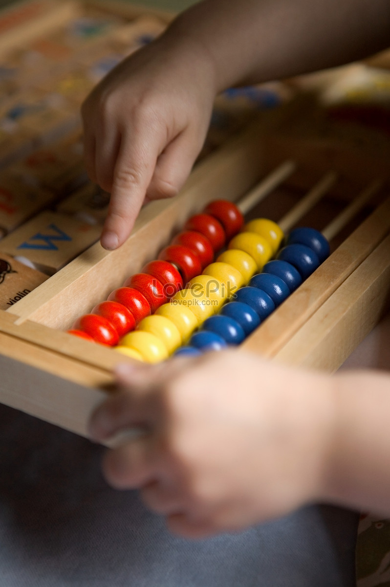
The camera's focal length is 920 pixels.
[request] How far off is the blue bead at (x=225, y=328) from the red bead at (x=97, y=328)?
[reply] About 48 millimeters apart.
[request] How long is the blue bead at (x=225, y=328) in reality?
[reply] Roughly 16 millimeters at its longest.
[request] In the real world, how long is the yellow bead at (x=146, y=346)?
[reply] It's 17 millimeters long.
